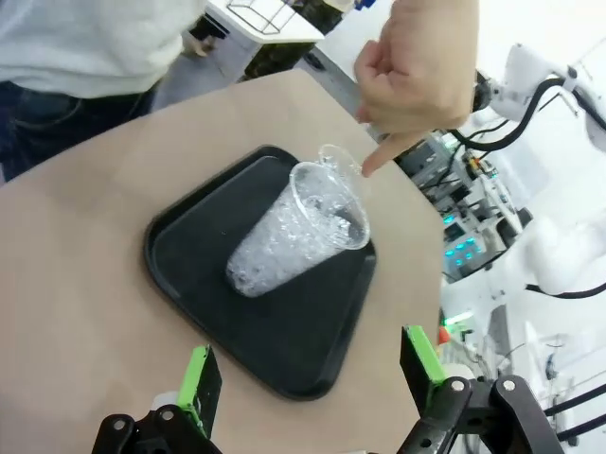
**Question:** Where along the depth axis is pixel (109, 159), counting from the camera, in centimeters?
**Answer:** Looks like 33.2 centimeters.

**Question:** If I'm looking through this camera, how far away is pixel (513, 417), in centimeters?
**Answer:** 8.0 centimeters from the camera.

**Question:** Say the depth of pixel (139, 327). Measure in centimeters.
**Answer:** It's 27.6 centimeters away.

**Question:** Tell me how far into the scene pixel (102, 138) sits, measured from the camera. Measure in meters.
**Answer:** That's 0.336 meters.

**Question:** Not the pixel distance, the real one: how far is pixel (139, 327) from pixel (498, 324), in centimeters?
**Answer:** Roughly 410.7 centimeters in a straight line.

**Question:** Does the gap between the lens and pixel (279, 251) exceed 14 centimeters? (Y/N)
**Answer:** Y

